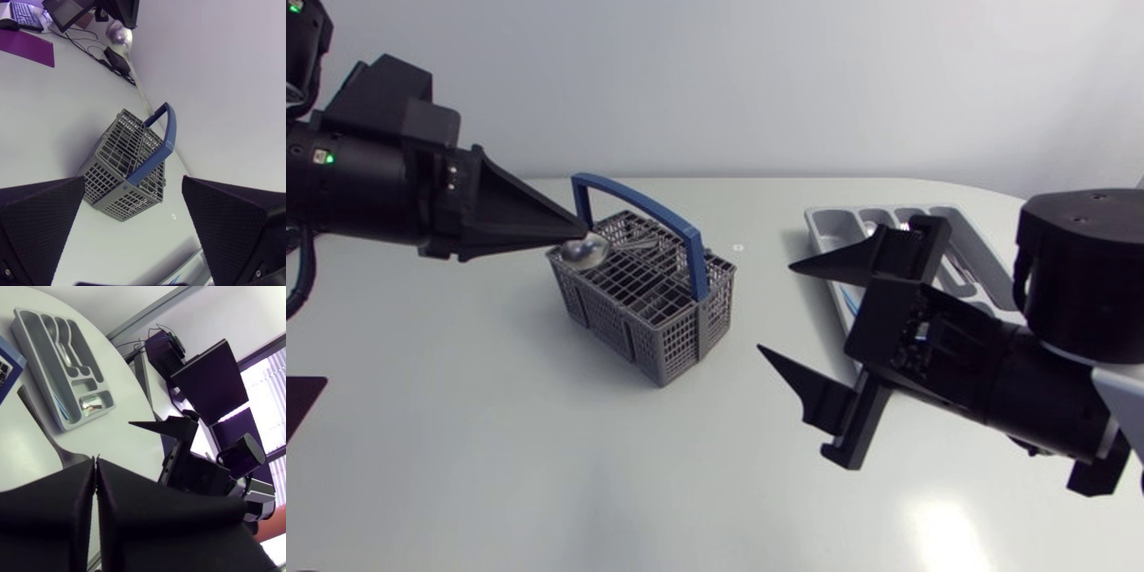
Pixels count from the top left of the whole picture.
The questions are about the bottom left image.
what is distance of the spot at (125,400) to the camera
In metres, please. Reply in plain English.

The spot at (125,400) appears at a camera distance of 0.882 m.

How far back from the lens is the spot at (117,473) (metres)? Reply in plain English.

In camera coordinates, the spot at (117,473) has a depth of 0.081 m.

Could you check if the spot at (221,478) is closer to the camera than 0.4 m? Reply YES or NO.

YES

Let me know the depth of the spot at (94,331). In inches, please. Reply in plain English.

The camera is separated from the spot at (94,331) by 36.0 in.

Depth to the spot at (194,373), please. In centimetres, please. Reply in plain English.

Relative to the camera, the spot at (194,373) sits at a depth of 135.6 cm.

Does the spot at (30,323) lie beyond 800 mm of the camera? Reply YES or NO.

NO

